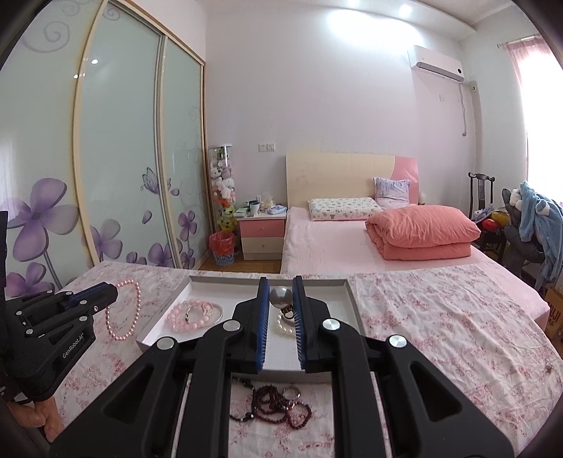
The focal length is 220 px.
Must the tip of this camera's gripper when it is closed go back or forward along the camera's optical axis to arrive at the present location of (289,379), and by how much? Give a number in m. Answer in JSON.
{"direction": "forward", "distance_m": 0.087}

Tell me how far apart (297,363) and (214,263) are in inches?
79.56

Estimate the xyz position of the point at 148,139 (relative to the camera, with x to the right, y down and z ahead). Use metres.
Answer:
(-0.958, -0.642, 1.262)

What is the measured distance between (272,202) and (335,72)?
1.626 metres

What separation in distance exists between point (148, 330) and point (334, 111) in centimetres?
235.6

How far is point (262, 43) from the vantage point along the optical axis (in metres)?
1.789

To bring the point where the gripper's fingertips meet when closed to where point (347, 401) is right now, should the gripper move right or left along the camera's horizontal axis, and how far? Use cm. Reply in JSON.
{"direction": "right", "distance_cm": 1.7}

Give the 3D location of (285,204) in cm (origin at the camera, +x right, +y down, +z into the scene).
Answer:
(5.0, -25.9, 232.7)

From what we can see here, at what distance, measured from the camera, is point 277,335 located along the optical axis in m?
0.307

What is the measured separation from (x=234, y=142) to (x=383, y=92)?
1.778 metres

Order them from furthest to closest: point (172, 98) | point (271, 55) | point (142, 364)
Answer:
1. point (271, 55)
2. point (172, 98)
3. point (142, 364)

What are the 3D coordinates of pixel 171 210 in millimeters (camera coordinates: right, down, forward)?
(-891, -147, 1604)

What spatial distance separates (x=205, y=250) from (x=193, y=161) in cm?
95.2

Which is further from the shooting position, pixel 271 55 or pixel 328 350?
pixel 271 55

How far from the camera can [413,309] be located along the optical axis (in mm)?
327

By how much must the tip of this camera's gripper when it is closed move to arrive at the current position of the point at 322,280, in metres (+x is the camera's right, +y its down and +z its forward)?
(0.077, 0.062, 0.272)

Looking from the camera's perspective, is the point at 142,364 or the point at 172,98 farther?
the point at 172,98

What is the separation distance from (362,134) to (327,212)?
102.0cm

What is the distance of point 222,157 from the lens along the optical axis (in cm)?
205.3

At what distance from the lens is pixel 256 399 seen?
0.196 m

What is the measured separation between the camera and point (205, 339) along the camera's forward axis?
0.221 feet

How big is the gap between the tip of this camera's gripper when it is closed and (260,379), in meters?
0.178

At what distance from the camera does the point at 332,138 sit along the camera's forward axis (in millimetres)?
2100

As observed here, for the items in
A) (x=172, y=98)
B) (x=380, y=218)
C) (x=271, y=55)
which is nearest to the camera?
(x=380, y=218)

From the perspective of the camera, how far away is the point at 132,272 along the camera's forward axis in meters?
0.496

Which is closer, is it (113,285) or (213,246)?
(113,285)

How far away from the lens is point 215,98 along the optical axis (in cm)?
203.2
